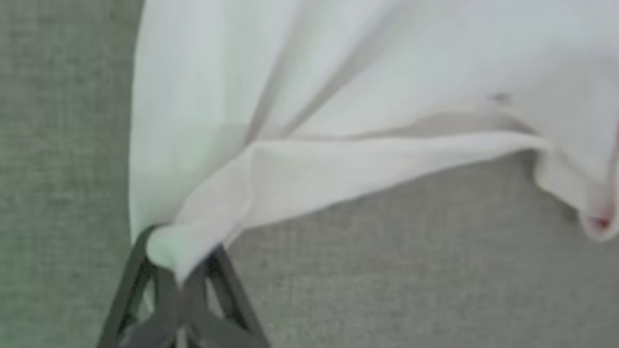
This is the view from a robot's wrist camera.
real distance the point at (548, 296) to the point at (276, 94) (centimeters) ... 8.9
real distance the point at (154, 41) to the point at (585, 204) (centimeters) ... 10.3
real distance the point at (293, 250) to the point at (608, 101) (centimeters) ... 7.2
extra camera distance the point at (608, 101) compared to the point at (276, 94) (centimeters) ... 2.8
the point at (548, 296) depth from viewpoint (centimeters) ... 15.2
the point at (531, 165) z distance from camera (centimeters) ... 13.9
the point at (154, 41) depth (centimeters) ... 9.8
